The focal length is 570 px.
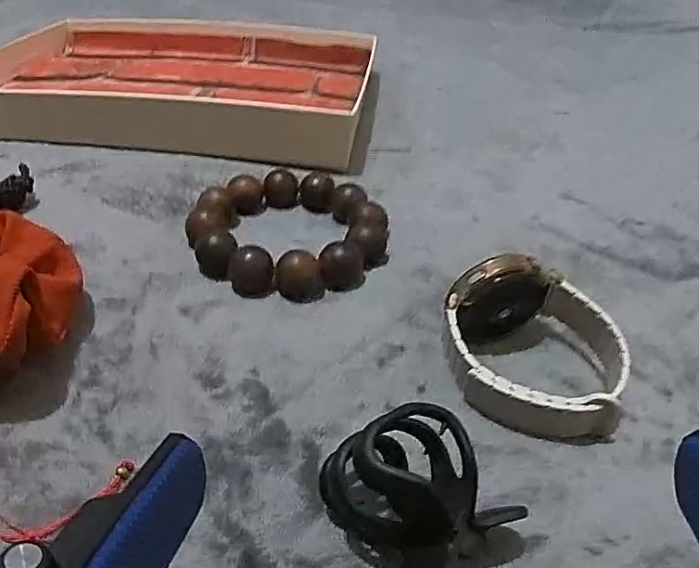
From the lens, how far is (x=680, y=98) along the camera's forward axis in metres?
0.46

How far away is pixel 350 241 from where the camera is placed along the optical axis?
0.25 meters

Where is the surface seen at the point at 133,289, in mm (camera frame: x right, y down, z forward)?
(-90, 2, 227)

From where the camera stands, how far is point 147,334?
0.21m

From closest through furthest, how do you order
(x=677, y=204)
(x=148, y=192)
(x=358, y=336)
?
(x=358, y=336) < (x=148, y=192) < (x=677, y=204)

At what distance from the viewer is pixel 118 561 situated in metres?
0.08

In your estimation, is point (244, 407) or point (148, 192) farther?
point (148, 192)

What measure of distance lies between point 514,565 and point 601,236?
0.658 ft

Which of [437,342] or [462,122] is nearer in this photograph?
[437,342]

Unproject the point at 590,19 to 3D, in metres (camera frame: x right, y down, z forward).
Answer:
(0.390, -0.445, 0.823)

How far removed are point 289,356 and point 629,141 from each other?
331mm

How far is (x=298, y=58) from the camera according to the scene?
51.3cm

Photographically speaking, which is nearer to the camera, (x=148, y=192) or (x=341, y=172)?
(x=148, y=192)

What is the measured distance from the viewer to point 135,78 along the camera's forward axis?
0.44 m

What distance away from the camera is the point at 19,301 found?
159mm

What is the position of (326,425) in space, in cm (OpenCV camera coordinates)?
(-0.8, 4.6, 18.5)

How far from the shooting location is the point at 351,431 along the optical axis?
184 millimetres

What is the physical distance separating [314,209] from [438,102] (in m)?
0.21

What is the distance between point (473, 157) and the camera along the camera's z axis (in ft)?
1.18

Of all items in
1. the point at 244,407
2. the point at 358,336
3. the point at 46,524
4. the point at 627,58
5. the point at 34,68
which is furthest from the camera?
the point at 627,58

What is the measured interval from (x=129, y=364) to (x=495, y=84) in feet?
1.47

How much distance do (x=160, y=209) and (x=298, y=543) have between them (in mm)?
184

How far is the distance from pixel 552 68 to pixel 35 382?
60.9 centimetres
